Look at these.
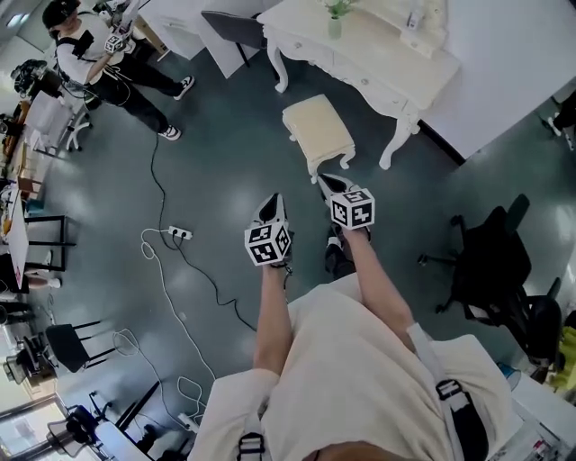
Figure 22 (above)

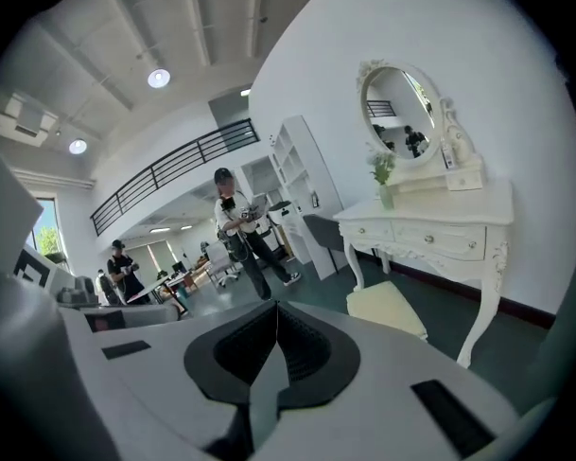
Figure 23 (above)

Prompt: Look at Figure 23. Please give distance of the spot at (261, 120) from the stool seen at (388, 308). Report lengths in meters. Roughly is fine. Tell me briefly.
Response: 3.7 m or so.

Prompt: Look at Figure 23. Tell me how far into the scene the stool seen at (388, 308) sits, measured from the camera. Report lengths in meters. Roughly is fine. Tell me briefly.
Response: Depth: 0.5 m.

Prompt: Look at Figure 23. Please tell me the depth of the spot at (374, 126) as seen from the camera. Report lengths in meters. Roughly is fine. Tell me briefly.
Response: It's about 0.8 m away.

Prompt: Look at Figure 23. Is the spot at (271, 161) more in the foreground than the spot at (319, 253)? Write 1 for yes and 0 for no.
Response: 0

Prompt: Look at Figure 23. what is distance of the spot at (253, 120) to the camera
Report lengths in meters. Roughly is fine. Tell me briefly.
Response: 3.1 m, roughly.

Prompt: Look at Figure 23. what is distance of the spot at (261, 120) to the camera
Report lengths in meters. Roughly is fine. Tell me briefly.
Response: That's 2.7 m.

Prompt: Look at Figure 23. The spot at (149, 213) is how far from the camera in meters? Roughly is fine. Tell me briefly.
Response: 3.1 m or so.

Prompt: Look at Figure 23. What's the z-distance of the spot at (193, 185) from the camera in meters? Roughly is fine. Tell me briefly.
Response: About 3.3 m from the camera.

